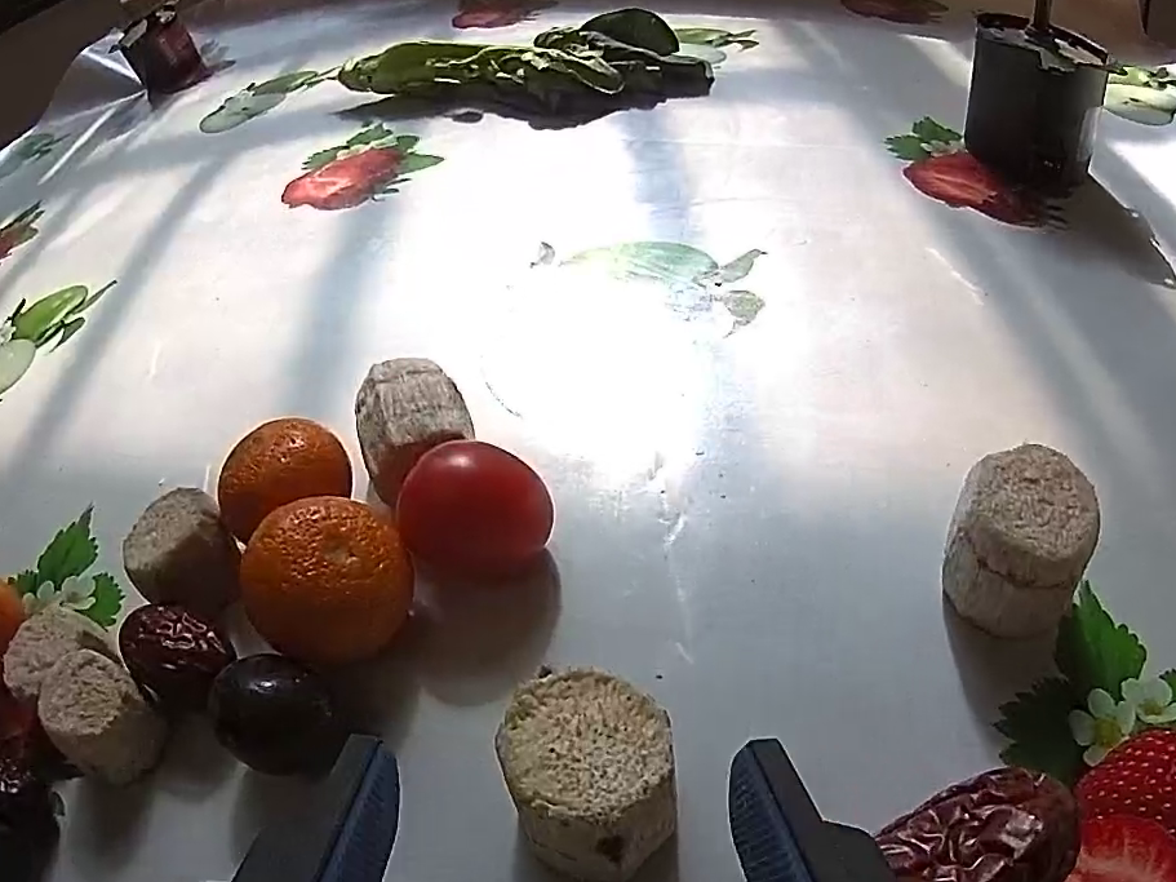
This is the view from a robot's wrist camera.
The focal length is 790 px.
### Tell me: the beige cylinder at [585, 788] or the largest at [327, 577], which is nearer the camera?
the beige cylinder

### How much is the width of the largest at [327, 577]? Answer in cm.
around 3.6 centimetres

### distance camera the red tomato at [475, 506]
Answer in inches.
around 6.2 inches

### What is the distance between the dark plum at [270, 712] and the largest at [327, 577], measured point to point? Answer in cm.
around 2.8 centimetres

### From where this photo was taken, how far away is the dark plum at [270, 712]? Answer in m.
around 0.138 metres

